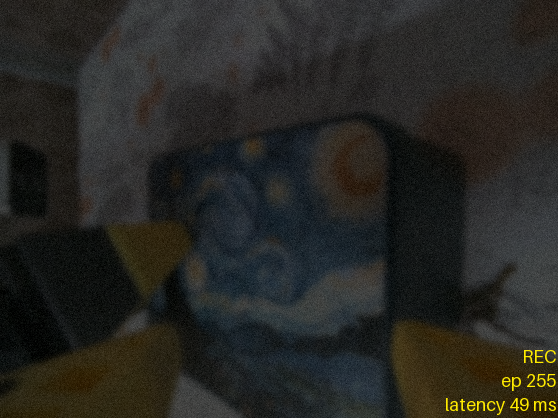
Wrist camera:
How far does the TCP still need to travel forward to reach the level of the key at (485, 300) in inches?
1.9
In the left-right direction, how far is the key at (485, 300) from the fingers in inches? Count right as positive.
3.6
